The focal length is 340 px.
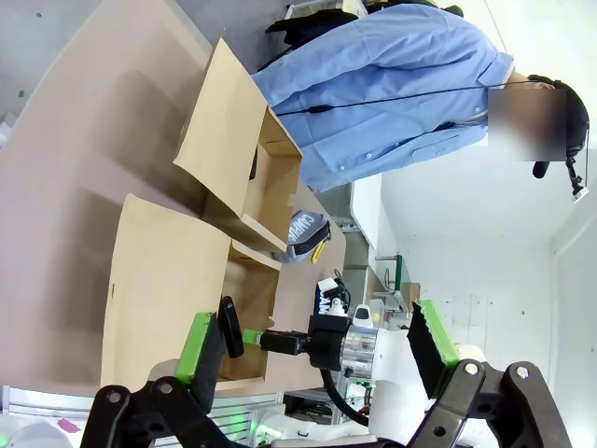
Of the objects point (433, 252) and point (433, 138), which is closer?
point (433, 138)

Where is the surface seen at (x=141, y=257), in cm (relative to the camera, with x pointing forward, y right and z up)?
(37.3, -18.7, -3.3)

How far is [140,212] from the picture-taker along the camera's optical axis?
0.376 m

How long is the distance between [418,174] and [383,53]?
240.9 cm

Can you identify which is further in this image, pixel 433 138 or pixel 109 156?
pixel 433 138

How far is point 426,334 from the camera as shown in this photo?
0.114 metres

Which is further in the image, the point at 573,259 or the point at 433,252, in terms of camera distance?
the point at 433,252

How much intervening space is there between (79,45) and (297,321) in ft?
2.770

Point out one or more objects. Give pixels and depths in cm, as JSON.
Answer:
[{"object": "box", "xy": [159, 290], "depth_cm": 39.3}]

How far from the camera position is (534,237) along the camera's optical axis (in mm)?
3061

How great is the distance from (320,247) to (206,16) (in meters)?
1.481

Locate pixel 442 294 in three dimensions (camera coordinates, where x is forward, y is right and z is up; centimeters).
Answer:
(325.2, 149.4, -67.6)

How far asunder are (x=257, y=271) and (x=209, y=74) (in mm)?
410

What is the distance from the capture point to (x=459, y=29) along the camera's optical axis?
2.044ft

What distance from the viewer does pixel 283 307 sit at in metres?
0.874

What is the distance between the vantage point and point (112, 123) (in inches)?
16.08

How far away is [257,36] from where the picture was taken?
207.8 centimetres

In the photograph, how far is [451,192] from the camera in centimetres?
296.2
